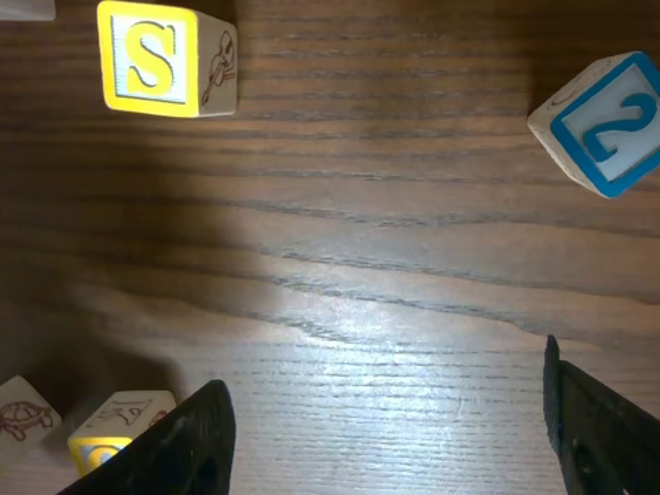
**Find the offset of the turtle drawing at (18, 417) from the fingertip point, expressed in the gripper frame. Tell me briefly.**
Estimate: 6.3 in left, 3.2 in down and 3.0 in forward.

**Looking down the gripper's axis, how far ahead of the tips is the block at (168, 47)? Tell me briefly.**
2.6 in ahead.

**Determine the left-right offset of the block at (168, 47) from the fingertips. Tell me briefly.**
Maybe 2.3 in left.

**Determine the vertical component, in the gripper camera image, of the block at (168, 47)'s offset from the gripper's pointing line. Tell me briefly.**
Should be 2.8 in up.

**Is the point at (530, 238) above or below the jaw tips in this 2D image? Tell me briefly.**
The point at (530, 238) appears above the jaw tips in the 2D image.

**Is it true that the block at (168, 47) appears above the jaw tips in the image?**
Yes.

